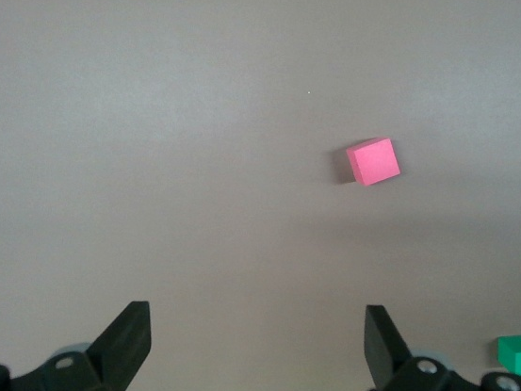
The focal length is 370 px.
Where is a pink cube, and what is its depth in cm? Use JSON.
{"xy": [373, 159], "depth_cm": 56.7}
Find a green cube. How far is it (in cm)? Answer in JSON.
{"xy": [519, 355], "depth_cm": 63.1}
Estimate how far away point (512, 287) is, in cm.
66.6
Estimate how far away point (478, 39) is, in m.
0.599
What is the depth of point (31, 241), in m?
0.638
